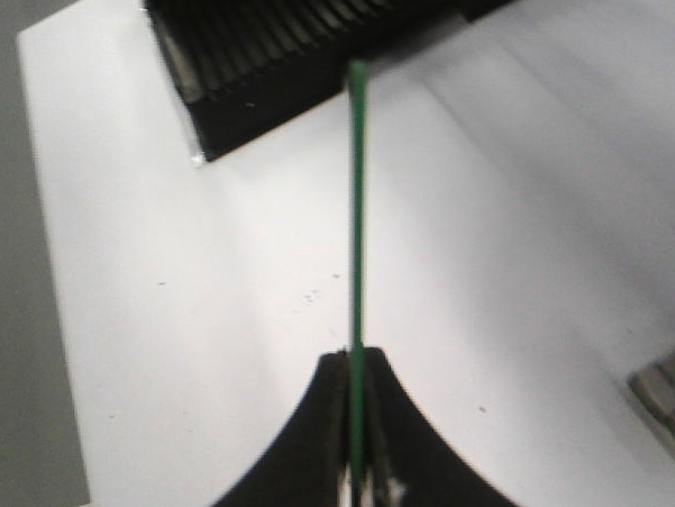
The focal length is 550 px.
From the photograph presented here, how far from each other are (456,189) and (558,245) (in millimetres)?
57

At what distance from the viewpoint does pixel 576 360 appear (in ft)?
0.729

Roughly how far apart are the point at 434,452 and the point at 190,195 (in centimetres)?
27.0

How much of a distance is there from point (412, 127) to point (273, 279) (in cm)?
11.5

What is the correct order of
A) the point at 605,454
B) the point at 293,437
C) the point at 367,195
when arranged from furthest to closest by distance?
the point at 367,195
the point at 605,454
the point at 293,437

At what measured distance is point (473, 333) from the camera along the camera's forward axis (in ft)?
0.782

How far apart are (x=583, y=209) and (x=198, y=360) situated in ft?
0.633

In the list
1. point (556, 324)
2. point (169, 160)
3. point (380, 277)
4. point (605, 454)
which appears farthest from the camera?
point (169, 160)

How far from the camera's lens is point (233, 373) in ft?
0.844

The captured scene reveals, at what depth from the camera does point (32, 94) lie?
411mm

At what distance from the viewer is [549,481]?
20.4 centimetres

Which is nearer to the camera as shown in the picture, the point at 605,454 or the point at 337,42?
the point at 605,454

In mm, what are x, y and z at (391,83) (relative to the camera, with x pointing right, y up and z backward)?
(32, 101, -328)

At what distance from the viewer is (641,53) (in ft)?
0.955

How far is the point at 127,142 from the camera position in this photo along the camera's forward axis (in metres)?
0.358

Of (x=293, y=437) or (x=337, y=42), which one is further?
(x=337, y=42)

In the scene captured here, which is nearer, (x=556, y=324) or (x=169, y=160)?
(x=556, y=324)

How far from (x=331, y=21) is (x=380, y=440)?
0.283 metres

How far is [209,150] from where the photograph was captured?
0.330 m

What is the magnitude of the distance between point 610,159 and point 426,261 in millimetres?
101

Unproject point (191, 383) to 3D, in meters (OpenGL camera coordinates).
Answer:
(-0.068, -0.060, -0.260)

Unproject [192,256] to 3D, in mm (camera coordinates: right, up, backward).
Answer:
(-77, -2, -297)

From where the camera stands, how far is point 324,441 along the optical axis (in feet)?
0.263
